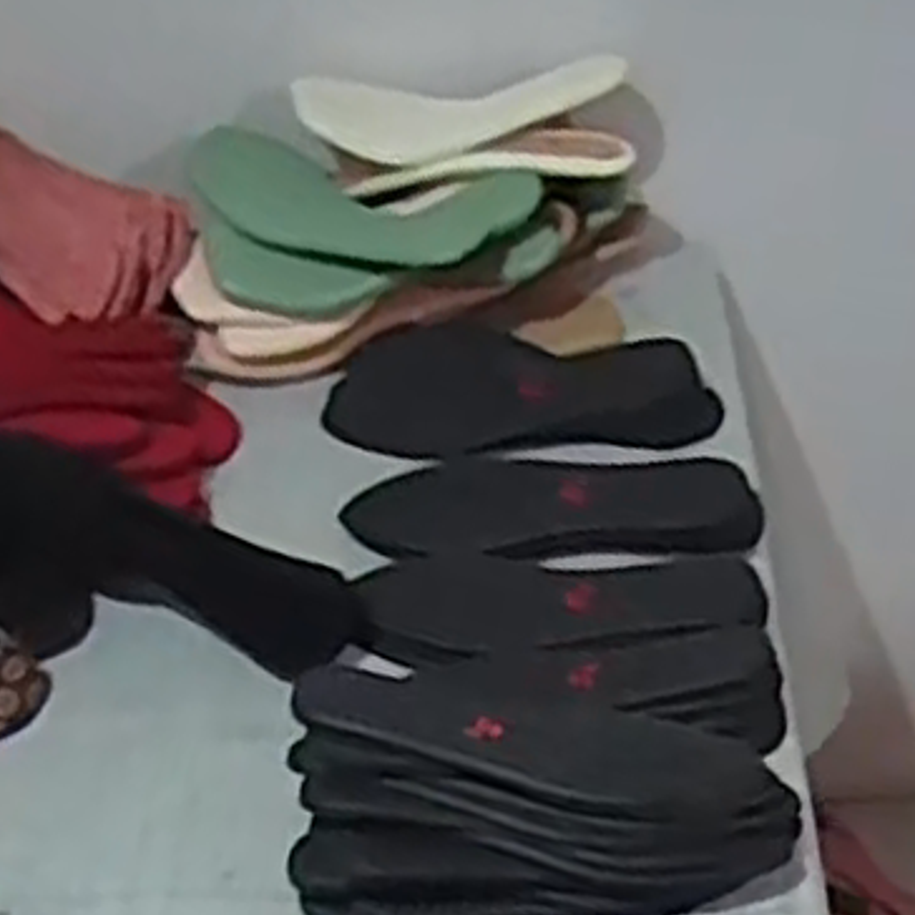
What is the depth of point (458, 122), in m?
1.080
